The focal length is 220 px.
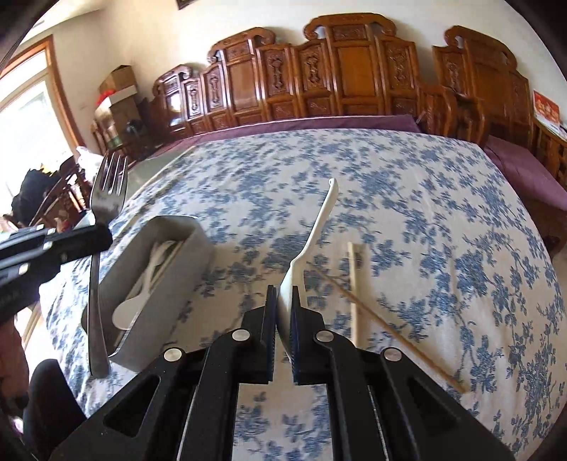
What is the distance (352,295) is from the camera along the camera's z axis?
20.2cm

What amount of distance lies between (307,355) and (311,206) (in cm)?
26.3

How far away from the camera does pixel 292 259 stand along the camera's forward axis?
256 millimetres

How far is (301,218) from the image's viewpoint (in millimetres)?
304

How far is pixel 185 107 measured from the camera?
1.386 m

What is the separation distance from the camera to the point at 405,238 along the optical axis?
0.238 m

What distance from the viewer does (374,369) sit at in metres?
0.065

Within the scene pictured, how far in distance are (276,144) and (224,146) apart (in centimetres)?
20.7

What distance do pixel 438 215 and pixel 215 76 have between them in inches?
62.57

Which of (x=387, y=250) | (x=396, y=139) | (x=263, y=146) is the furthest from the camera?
(x=263, y=146)

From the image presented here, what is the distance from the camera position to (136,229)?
15.85 inches

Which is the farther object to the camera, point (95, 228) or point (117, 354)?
point (117, 354)

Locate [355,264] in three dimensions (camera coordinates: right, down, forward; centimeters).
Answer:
(8.1, 2.8, 22.8)

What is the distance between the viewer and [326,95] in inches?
39.66

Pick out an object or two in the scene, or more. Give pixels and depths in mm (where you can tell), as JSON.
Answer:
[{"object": "purple seat cushion", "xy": [319, 122], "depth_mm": 970}, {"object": "metal tray", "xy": [170, 287], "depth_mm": 215}, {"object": "white plastic spoon", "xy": [315, 227]}, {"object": "blue floral tablecloth", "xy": [408, 213], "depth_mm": 266}]

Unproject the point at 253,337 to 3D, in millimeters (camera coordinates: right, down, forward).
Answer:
(-11, 38, 79)

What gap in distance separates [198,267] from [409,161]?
0.417 meters

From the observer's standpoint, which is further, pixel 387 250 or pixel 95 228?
pixel 387 250
